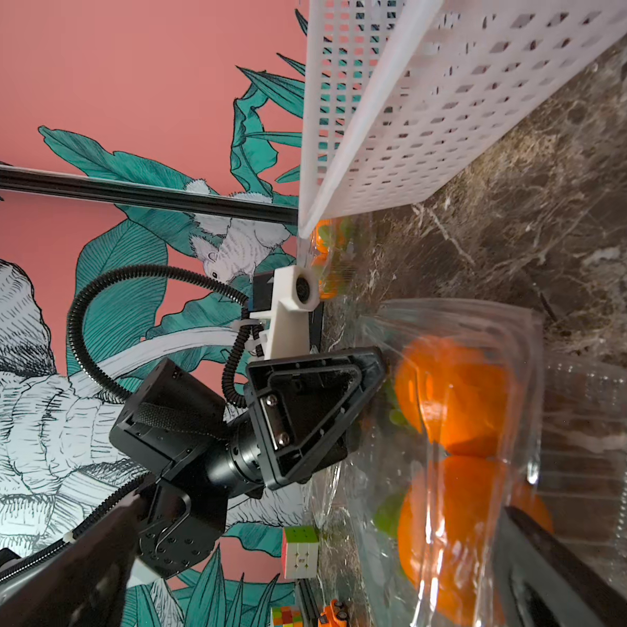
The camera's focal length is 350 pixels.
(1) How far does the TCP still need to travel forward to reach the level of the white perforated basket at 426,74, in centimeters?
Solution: about 9.5 cm
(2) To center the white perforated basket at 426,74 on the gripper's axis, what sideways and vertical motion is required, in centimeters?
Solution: right by 4.2 cm, then up by 10.7 cm
